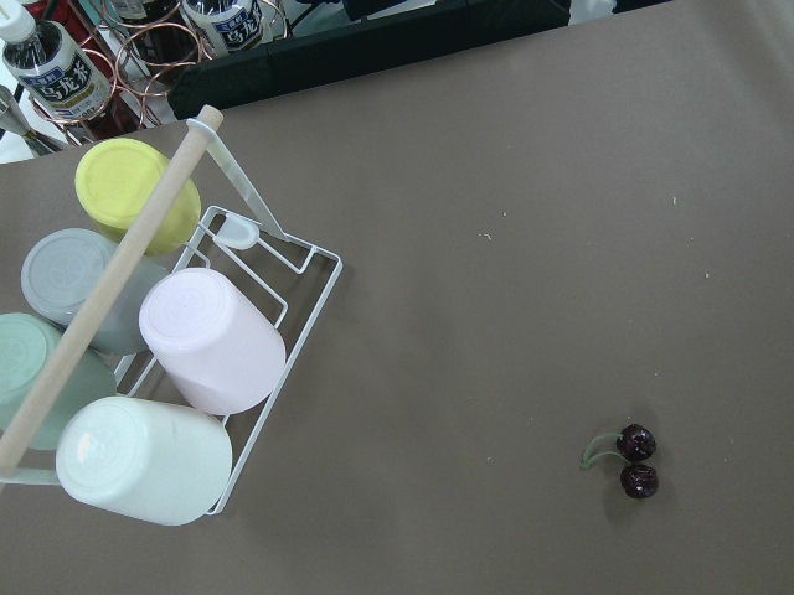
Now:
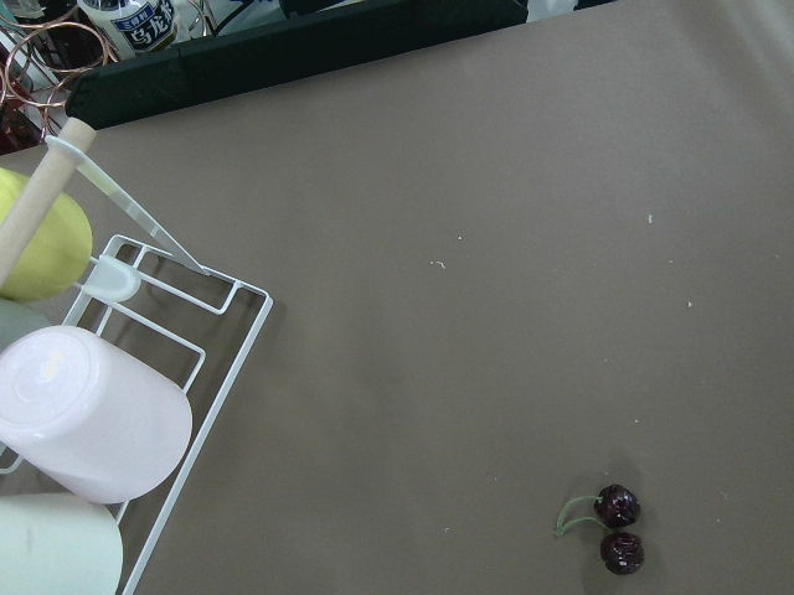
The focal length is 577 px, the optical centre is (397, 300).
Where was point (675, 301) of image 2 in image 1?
[694, 273]
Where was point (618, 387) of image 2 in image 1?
[640, 344]
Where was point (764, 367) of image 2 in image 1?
[772, 331]
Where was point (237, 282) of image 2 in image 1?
[314, 247]
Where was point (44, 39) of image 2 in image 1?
[142, 36]
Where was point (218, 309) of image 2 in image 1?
[299, 269]
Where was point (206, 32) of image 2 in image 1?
[286, 33]
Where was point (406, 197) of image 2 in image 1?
[458, 178]
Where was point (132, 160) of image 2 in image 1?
hidden
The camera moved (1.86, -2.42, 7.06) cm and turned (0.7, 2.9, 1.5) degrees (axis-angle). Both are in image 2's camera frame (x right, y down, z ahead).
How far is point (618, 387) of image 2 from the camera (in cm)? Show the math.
Same point in image 1: (640, 344)
Lens distortion: small
Without the rotation = (640, 344) rotated by (-0.7, -2.9, -1.5) degrees = (608, 344)
Disparity in y = 344 − 387 = -43 px
Pixels from centre = 344 − 300 = 44 px
Depth = (focal length × move down − pixels from centre × move ahead) / disparity = (577 × (-2.42) − 44 × 7.06) / (-43) = (-1396.34 − 310.64) / (-43) = -1706.98 / (-43) = 39.7 cm
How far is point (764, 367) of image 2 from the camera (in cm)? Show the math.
Same point in image 1: (772, 331)
Lens distortion: small
Without the rotation = (772, 331) rotated by (-0.7, -2.9, -1.5) degrees = (733, 328)
Disparity in y = 328 − 367 = -39 px
Pixels from centre = 328 − 300 = 28 px
Depth = (focal length × move down − pixels from centre × move ahead) / disparity = (577 × (-2.42) − 28 × 7.06) / (-39) = (-1396.34 − 197.68) / (-39) = -1594.02 / (-39) = 40.9 cm
